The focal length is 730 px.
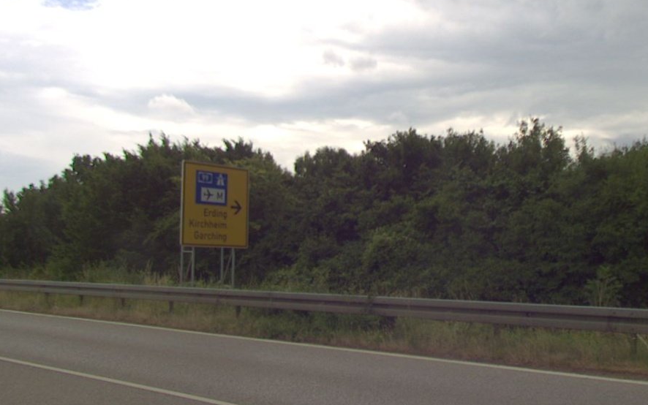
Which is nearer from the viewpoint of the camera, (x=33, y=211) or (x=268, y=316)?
(x=268, y=316)

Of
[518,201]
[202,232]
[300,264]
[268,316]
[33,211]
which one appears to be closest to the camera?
[268,316]

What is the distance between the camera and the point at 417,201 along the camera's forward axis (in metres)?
27.0

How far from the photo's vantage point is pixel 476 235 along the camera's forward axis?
22216mm

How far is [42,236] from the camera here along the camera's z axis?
132 feet

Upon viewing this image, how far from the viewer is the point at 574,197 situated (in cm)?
2134

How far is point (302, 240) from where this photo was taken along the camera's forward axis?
2731 centimetres

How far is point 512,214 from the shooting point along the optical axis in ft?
70.4

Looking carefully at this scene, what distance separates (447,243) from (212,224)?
9.41 metres

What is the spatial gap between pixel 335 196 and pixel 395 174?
4346mm

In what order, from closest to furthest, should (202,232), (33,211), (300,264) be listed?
(202,232) → (300,264) → (33,211)

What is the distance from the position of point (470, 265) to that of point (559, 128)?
743cm

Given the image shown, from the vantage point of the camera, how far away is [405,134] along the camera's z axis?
2906cm

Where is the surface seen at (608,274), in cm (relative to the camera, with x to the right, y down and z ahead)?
(724, 177, 1818)

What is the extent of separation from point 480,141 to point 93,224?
1580cm

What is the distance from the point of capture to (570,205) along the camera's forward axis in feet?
73.0

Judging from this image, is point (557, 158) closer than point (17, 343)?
No

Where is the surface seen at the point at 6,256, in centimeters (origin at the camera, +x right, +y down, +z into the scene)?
(-1693, 281, 3951)

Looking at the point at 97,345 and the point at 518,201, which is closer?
the point at 97,345

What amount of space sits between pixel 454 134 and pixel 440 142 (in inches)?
25.0

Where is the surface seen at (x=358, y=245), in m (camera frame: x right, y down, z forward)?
(1.20, 1.46, 24.87)

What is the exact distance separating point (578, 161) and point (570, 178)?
1.81 feet

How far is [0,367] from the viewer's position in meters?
9.74
